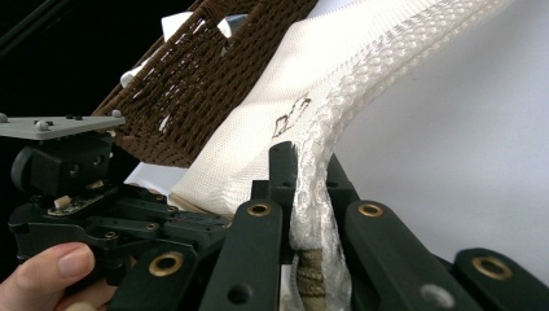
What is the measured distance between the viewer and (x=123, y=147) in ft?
1.593

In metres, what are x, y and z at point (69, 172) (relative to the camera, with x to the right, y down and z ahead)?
(-0.125, 0.011, 0.171)

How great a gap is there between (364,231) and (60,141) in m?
0.189

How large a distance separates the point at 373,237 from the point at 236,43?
34.8 cm

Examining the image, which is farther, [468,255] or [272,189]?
[272,189]

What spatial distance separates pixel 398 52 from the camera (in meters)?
0.104

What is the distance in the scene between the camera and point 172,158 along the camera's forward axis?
372 millimetres

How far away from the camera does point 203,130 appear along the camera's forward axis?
33.7 cm

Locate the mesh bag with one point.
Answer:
(259, 130)

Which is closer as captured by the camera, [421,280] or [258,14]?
[421,280]

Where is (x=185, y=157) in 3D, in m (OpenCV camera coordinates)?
(-0.103, 0.003, 0.330)

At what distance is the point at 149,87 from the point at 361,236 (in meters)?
0.293

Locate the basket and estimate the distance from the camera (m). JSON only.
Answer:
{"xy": [194, 83], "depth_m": 0.329}

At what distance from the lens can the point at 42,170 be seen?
164mm

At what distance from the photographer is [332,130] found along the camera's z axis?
0.094 m

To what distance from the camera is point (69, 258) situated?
15.3cm

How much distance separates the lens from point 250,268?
53 millimetres

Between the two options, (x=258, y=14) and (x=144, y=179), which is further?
(x=144, y=179)

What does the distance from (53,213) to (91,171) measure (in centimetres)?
3.3
